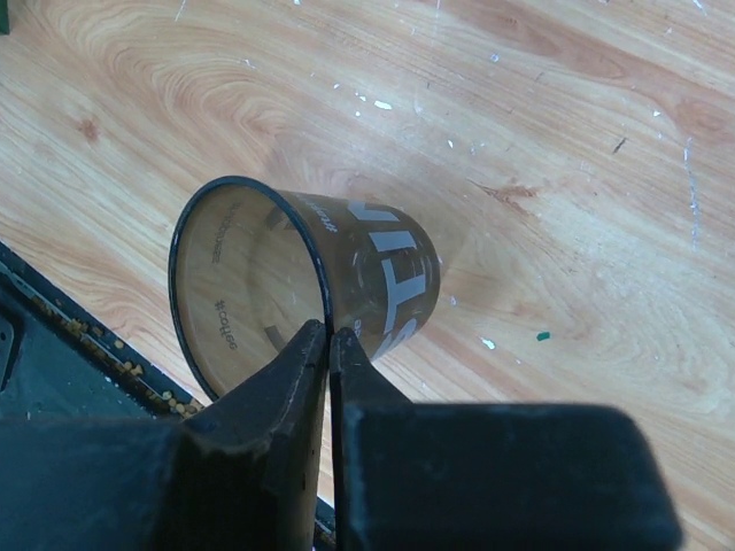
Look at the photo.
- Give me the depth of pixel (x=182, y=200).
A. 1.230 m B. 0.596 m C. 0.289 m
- C.
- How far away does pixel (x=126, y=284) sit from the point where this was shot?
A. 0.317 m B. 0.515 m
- A.
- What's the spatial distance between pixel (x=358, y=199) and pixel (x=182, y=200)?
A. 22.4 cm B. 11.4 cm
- B.
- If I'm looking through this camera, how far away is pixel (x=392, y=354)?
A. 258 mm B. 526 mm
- A.
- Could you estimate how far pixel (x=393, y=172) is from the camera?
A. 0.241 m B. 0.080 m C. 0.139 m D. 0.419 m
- A.
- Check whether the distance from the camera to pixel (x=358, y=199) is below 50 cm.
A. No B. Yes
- B.
